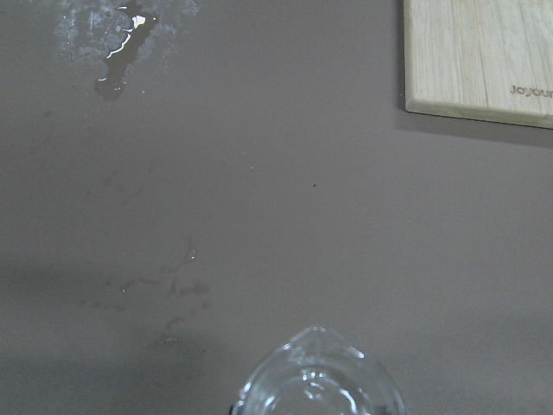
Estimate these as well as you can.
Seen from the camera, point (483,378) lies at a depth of 26cm.
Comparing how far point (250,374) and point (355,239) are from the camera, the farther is point (355,239).
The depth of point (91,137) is 33cm.
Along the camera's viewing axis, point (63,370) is 25cm out.
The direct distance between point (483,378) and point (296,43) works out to 31cm.
